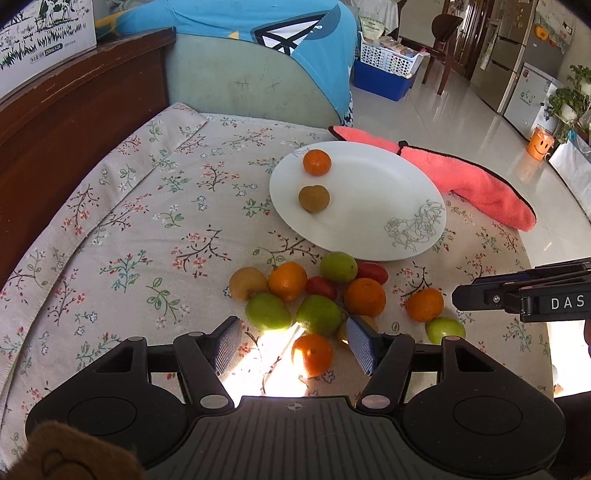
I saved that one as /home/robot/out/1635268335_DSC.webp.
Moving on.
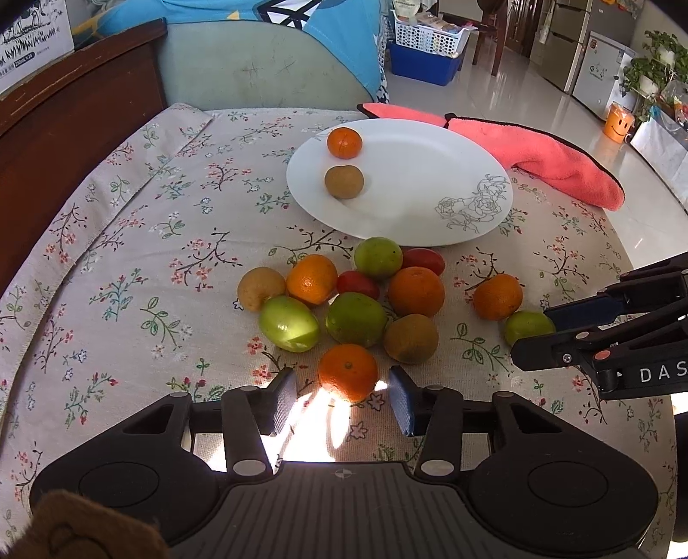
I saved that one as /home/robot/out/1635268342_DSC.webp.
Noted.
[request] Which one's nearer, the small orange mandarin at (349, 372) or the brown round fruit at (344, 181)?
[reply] the small orange mandarin
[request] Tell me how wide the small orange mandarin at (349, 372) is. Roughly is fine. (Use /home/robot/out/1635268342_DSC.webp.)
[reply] 30 millimetres
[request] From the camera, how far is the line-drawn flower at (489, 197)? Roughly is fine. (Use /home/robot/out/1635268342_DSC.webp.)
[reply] 249 millimetres
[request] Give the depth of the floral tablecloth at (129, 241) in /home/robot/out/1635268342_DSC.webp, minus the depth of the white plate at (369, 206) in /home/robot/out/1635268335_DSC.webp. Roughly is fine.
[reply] -67 millimetres
